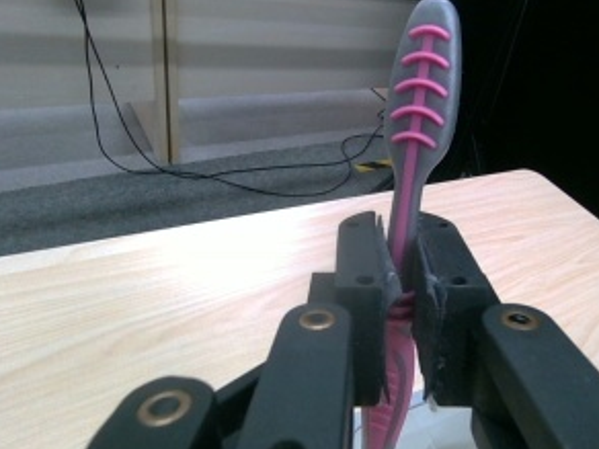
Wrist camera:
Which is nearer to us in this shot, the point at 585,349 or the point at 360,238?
point at 360,238
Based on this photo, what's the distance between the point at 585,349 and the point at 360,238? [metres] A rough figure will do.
0.4
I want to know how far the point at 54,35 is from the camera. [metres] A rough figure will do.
1.2
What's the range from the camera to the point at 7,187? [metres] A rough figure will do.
1.4
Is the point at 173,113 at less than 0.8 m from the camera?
no
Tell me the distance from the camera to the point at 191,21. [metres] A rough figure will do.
1.3
